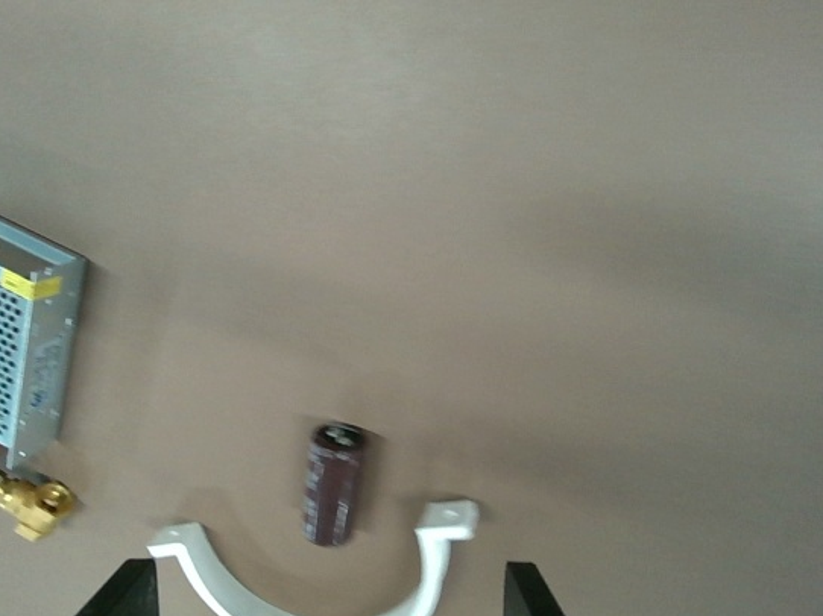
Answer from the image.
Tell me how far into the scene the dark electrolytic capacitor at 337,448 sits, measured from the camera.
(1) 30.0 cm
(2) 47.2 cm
1
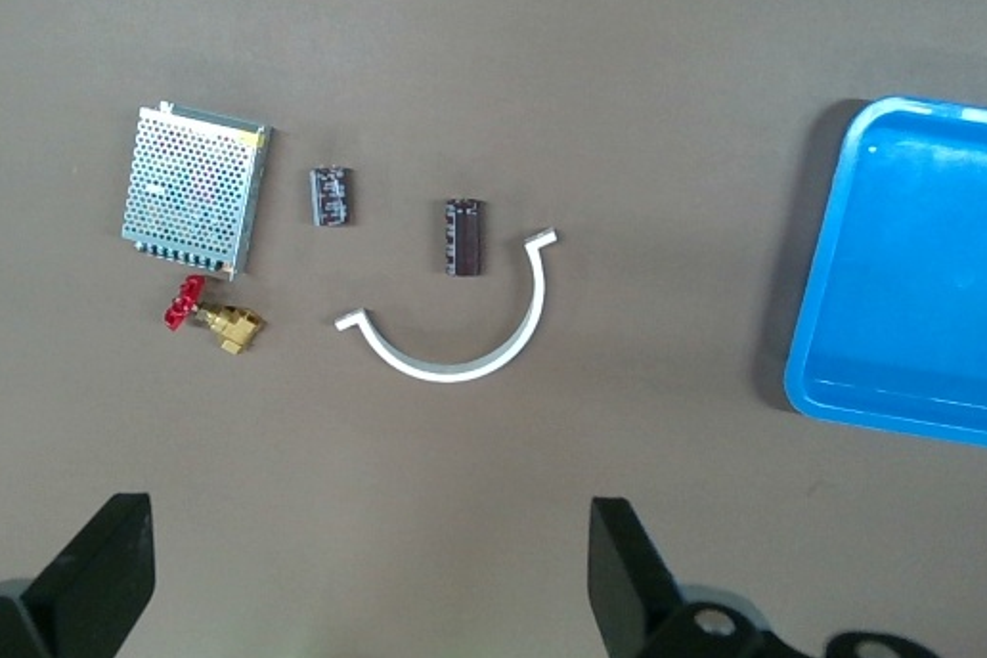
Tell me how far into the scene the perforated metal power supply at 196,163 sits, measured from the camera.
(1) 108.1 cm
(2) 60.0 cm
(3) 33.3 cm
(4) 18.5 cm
2
